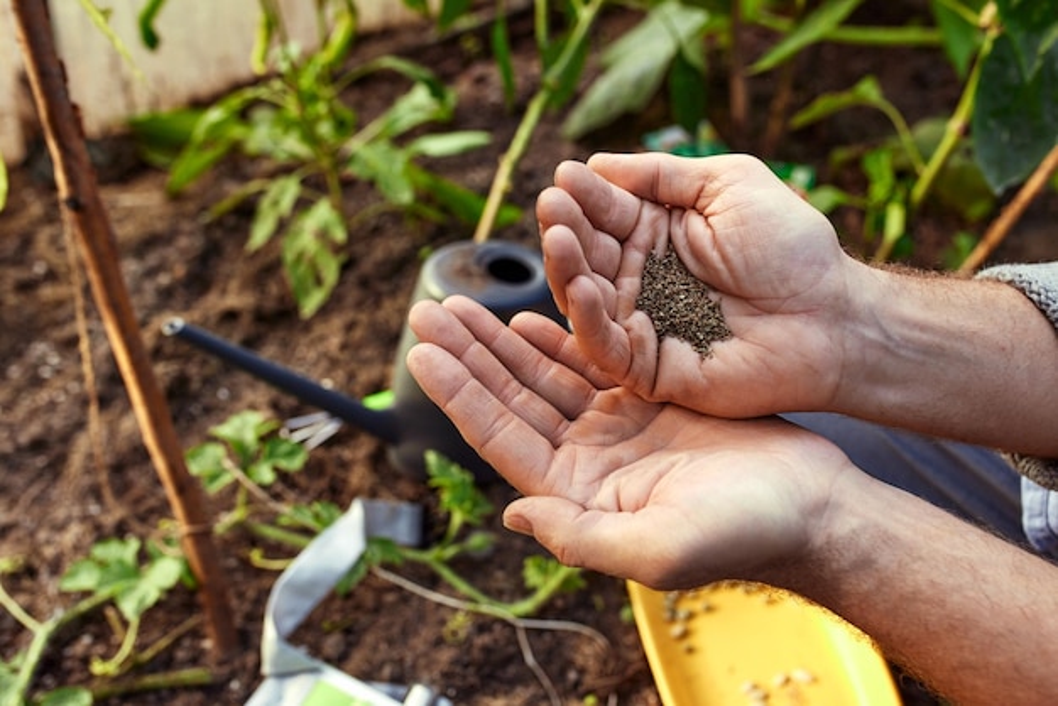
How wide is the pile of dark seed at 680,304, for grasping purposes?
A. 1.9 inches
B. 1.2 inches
B.
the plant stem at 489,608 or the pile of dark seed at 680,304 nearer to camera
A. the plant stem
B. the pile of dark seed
B.
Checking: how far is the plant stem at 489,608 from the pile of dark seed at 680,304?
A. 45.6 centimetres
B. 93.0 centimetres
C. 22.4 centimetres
C.
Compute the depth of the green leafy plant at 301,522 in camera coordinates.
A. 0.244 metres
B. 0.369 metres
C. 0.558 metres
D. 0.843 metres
D.
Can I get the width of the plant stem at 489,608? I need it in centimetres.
0.5 centimetres
